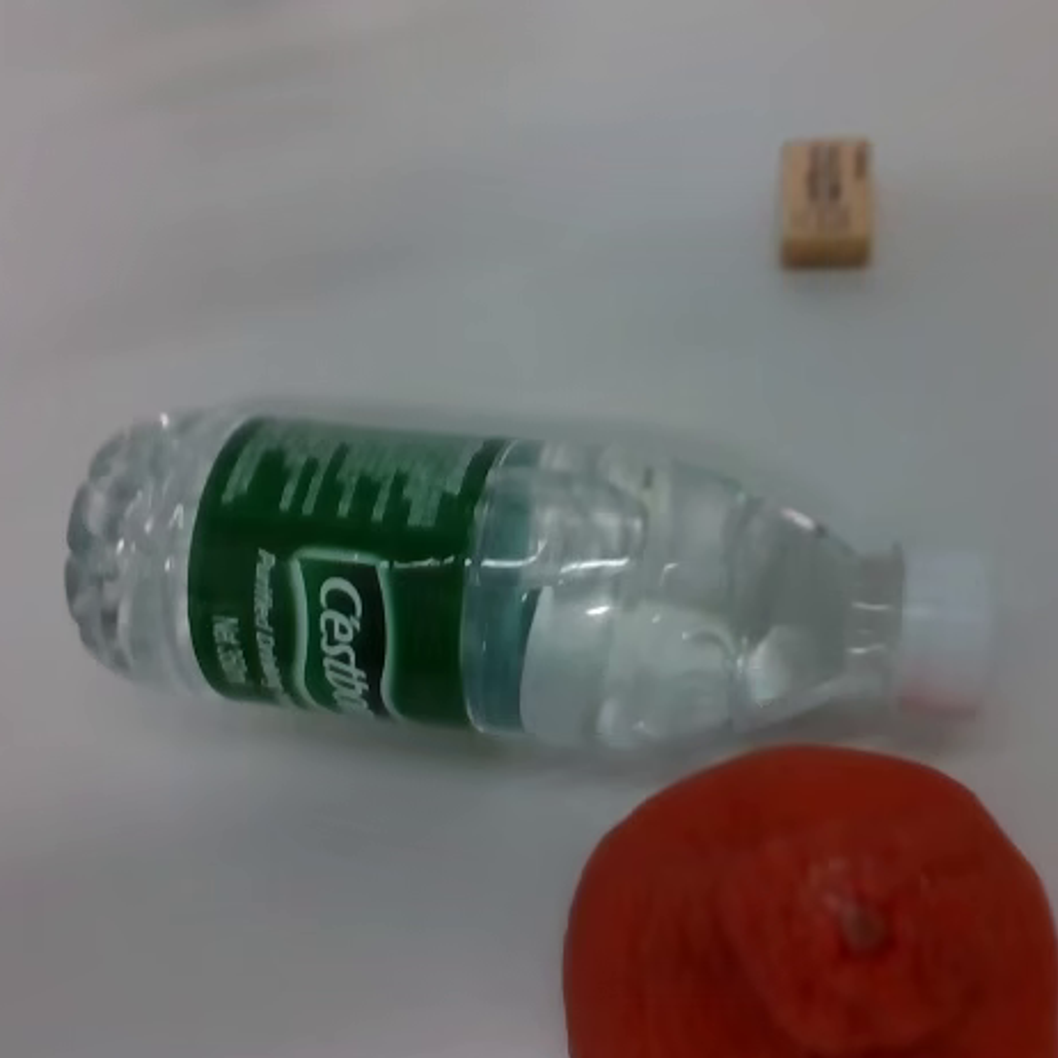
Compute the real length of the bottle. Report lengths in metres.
0.178 m
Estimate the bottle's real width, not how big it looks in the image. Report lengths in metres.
0.057 m
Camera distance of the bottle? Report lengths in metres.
0.258 m
